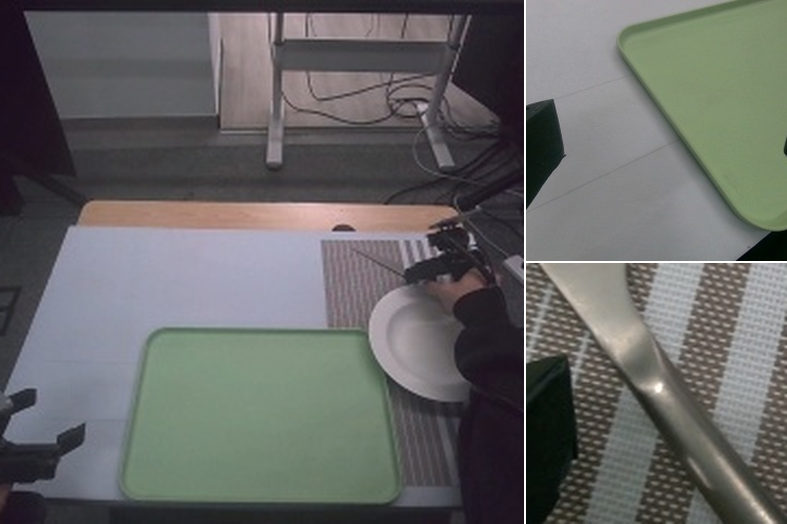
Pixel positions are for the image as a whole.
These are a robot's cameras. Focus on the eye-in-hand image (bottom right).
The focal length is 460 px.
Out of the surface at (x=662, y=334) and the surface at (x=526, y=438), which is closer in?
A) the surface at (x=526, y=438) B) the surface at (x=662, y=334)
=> A)
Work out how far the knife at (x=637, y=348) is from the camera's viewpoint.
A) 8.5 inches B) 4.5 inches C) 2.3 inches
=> B)
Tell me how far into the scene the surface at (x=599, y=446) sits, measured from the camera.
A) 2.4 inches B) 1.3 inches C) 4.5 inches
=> C)
